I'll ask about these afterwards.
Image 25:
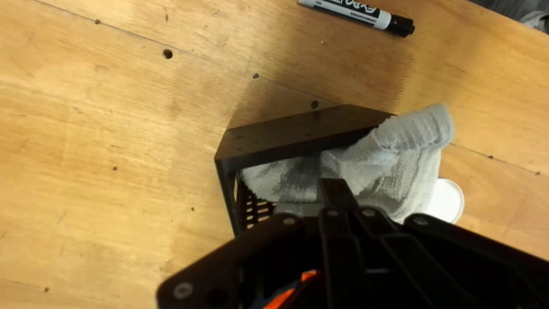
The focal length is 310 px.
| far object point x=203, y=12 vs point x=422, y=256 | Point x=203, y=12. |
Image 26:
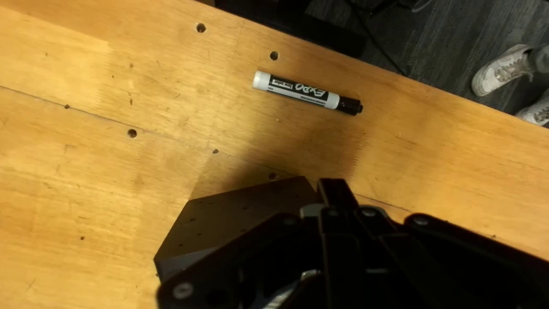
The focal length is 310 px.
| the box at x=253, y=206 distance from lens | 11.6 inches. |
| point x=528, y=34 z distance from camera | 49.5 inches. |
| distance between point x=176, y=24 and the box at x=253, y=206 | 7.9 inches. |
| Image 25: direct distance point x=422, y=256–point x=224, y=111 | 10.6 inches. |
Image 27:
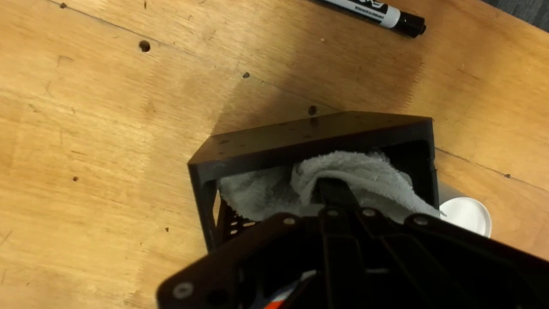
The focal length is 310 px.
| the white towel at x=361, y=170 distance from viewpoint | 6.5 inches. |
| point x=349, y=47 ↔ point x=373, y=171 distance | 6.6 inches. |
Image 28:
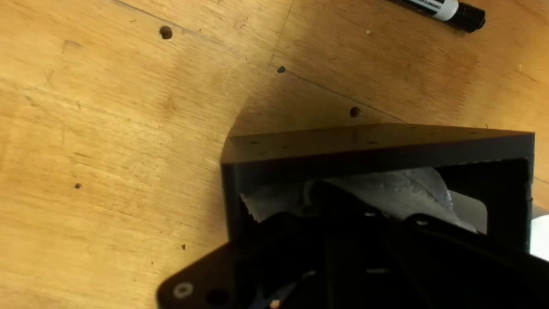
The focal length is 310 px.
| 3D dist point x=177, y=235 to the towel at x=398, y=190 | 7.0 inches. |
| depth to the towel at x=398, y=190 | 6.1 inches. |
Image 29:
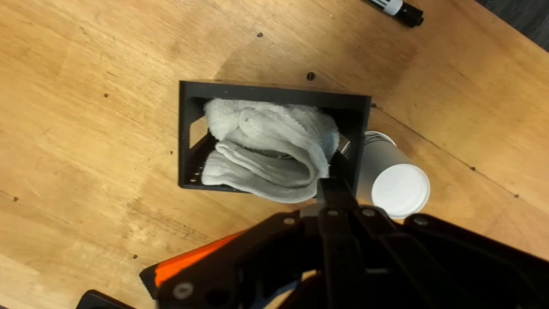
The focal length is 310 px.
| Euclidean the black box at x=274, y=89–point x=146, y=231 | 10.6 inches. |
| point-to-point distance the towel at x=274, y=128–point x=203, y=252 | 8.8 inches. |
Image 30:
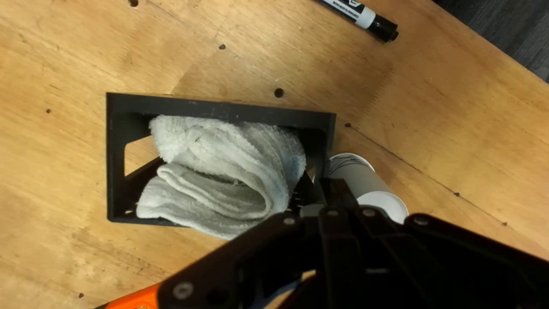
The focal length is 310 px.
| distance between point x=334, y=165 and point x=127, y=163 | 8.2 inches. |
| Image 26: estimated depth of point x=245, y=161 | 13.9 inches. |
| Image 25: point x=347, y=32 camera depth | 12.8 inches. |
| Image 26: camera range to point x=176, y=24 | 12.7 inches. |
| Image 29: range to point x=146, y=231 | 15.2 inches. |
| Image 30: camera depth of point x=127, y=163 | 12.5 inches. |
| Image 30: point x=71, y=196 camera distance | 12.7 inches. |
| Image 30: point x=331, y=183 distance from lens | 6.3 inches. |
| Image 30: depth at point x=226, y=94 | 12.3 inches. |
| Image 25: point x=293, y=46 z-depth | 12.7 inches. |
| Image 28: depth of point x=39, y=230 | 9.5 inches. |
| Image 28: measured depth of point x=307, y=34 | 9.7 inches. |
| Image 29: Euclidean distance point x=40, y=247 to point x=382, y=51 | 18.4 inches. |
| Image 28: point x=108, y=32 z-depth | 9.0 inches. |
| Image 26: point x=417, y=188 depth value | 14.8 inches. |
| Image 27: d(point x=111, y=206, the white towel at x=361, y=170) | 9.3 inches. |
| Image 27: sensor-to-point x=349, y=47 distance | 11.5 inches. |
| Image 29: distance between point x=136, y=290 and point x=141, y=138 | 7.9 inches. |
